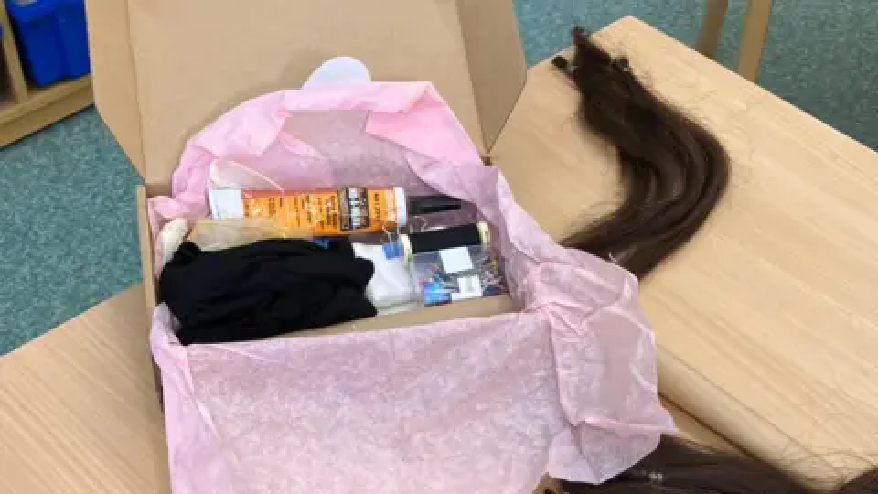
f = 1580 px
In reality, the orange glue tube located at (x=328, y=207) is 3.3 cm wide.
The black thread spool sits 117.5 cm from the camera.
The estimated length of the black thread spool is 6.6 cm.
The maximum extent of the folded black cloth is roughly 14.6 cm.
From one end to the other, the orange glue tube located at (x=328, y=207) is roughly 18.9 cm.
